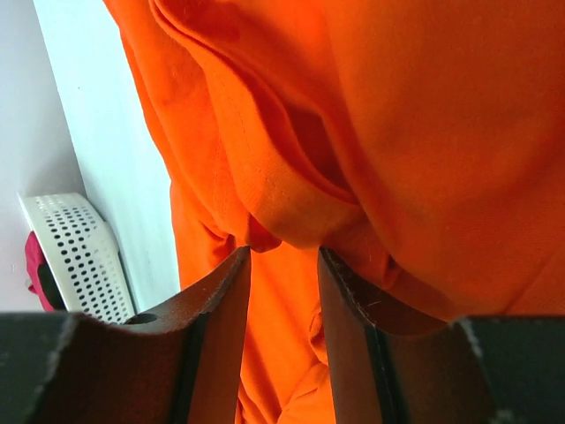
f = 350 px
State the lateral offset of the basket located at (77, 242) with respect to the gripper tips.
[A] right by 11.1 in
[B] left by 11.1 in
B
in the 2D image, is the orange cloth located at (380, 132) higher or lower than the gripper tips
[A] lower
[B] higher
B
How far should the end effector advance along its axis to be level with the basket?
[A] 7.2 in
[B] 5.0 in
A
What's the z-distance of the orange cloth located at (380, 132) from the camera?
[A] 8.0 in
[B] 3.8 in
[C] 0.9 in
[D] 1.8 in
B
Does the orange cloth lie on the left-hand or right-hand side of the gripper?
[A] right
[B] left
A
